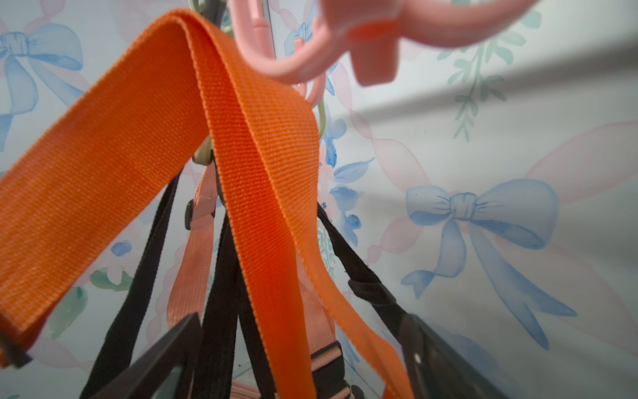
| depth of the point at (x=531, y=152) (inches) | 7.8 |
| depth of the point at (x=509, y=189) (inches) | 8.5 |
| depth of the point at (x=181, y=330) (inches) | 3.2 |
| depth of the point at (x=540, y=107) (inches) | 7.5 |
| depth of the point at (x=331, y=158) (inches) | 17.0 |
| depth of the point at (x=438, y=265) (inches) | 11.5 |
